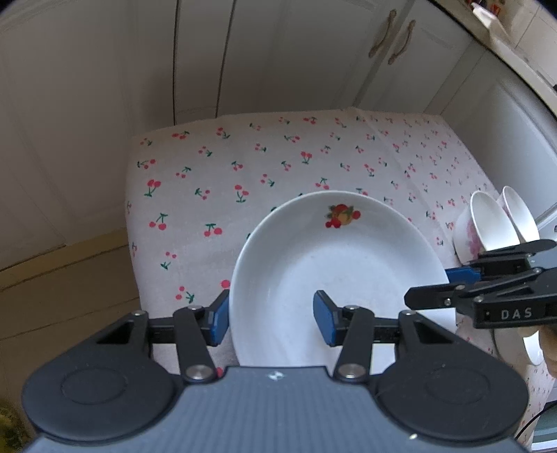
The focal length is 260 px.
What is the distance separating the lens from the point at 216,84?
407 mm

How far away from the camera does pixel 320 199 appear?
7.65 inches

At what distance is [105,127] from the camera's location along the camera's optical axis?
1.180ft

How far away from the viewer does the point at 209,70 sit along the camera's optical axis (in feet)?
1.219

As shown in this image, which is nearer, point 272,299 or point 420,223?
point 272,299

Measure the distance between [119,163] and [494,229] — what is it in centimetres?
65.2

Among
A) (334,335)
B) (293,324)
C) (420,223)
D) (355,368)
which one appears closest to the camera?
(355,368)

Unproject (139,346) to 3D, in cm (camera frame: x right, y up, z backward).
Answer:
(-4.4, -3.7, -7.0)

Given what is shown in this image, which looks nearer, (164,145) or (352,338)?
(352,338)

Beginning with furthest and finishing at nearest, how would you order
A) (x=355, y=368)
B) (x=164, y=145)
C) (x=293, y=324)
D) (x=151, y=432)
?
1. (x=164, y=145)
2. (x=293, y=324)
3. (x=355, y=368)
4. (x=151, y=432)

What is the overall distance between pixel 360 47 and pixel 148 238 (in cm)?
56.4

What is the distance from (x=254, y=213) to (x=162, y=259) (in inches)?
3.26

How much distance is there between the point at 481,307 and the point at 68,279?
36.82 inches

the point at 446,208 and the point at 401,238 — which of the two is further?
the point at 446,208

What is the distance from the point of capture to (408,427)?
0.124ft

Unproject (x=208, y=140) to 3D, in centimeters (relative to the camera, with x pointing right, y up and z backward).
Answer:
(-6.6, 9.1, -23.8)

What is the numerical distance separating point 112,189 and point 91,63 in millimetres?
307

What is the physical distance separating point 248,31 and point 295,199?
13.72 inches

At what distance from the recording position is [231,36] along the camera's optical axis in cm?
32.9

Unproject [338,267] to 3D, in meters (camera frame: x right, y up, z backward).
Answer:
(0.052, -0.028, -0.206)

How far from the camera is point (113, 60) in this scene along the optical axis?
26.4 cm

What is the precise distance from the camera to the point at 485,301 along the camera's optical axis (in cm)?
11.7

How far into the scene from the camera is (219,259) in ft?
0.614
